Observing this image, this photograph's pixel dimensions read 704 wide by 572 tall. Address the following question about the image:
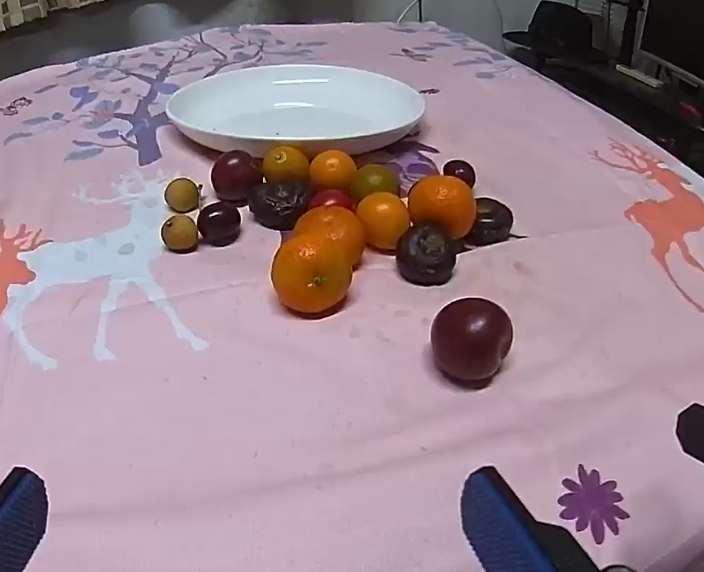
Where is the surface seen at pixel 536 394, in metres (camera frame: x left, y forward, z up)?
(-0.093, 0.237, -0.051)

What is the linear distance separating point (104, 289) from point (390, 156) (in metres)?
0.273

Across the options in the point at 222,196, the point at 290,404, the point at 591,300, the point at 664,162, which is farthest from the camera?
the point at 664,162

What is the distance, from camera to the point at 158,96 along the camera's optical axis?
576 millimetres

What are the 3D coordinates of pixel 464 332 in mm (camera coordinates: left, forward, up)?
(-53, 235, -21)

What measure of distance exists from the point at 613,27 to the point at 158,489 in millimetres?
1897

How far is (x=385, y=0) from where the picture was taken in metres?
1.309

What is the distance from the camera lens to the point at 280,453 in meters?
0.210

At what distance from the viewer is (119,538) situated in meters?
0.165

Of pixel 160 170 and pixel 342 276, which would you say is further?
pixel 160 170

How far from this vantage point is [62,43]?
3.461ft

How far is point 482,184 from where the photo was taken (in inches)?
16.47

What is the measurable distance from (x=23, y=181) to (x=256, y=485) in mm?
393

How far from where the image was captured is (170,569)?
0.157 meters

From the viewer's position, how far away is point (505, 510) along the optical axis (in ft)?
0.299

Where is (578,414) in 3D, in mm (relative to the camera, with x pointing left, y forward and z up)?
(-111, 222, -57)

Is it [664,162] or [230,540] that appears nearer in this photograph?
[230,540]

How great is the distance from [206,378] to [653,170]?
492 mm

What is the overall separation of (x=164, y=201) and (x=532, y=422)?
12.13 inches

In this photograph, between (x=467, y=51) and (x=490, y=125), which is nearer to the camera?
(x=490, y=125)

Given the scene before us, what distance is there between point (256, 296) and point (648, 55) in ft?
5.698

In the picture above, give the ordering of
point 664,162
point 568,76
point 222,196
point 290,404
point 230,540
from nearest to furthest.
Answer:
1. point 230,540
2. point 290,404
3. point 222,196
4. point 664,162
5. point 568,76

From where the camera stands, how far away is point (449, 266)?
30.9 cm
